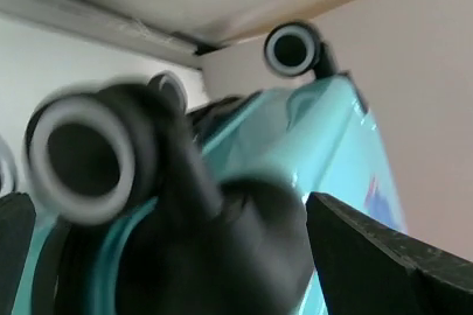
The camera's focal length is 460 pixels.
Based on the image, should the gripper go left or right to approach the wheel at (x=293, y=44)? Right
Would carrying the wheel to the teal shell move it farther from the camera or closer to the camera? Closer
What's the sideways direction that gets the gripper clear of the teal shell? Left
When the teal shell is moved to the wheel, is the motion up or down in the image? Up
